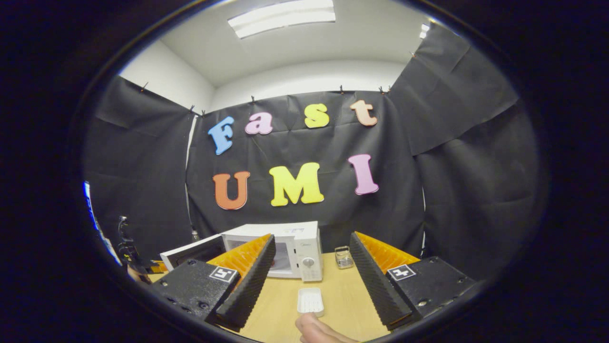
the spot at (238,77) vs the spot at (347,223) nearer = The spot at (347,223)
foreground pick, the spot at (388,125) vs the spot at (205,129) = The spot at (388,125)
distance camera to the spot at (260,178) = 104 cm
